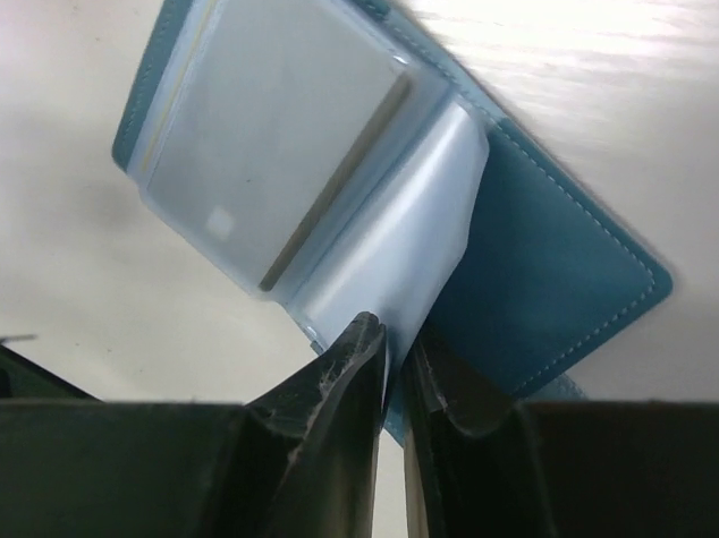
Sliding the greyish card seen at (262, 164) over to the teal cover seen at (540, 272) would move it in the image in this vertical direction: down.
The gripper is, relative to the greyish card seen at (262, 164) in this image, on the right.
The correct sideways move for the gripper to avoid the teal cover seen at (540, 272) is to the left.
